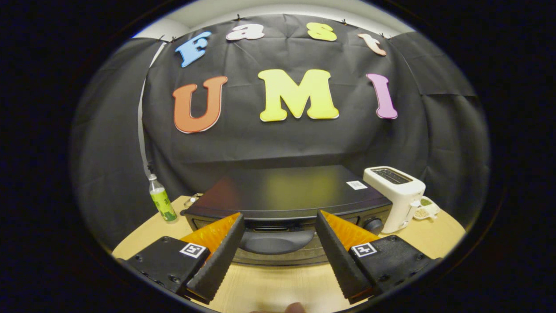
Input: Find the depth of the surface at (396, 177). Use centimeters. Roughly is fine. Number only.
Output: 28
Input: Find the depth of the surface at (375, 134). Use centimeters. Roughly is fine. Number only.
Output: 57
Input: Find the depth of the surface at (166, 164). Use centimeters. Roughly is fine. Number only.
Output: 57
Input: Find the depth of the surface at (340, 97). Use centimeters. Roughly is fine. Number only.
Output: 56
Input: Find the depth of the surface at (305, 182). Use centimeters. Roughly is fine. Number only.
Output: 27
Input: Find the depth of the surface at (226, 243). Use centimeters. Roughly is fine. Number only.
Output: 8
